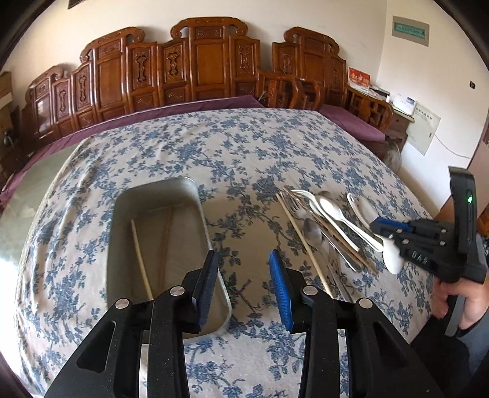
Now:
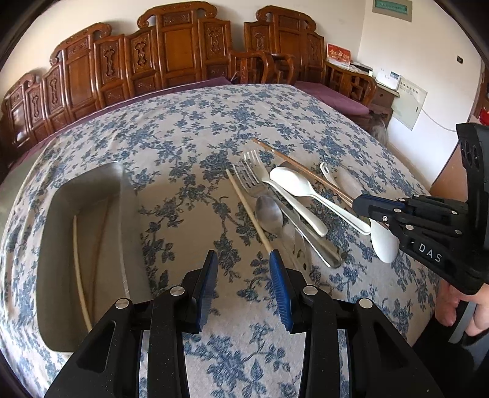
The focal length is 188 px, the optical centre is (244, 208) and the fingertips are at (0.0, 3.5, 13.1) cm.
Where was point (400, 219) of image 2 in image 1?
[401, 235]
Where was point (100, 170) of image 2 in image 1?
[168, 183]
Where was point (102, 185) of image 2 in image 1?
[167, 195]
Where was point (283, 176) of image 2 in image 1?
[320, 203]
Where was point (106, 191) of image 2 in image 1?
[169, 201]
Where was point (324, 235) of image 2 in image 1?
[350, 250]
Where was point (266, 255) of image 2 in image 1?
[310, 263]
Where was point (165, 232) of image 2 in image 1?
[230, 242]
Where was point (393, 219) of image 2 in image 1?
[396, 236]
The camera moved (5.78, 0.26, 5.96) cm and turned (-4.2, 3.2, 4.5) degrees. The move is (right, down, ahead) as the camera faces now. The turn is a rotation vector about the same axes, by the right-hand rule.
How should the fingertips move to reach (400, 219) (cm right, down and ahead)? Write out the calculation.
In image 1: (401, 235)
Lens distortion: too large to triangulate
Depth ~ 11.1 cm
Right of the camera ~ 12.4 cm
Down from the camera ~ 0.8 cm
Offset = (right, down, depth) - fingertips = (12.4, 0.8, 11.1) - (0.0, 3.5, 13.1) = (12.4, -2.7, -2.0) cm
If I closed now, would that point be between the fingertips? no
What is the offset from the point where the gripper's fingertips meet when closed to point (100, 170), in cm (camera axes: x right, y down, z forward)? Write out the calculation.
In image 1: (168, 183)
Lens distortion: too large to triangulate
Depth ~ 18.5 cm
Right of the camera ~ -18.4 cm
Down from the camera ~ -4.8 cm
Offset = (right, down, depth) - fingertips = (-18.4, -4.8, 18.5) - (0.0, 3.5, 13.1) = (-18.4, -8.3, 5.4) cm
If I closed now, would that point be between the fingertips? no
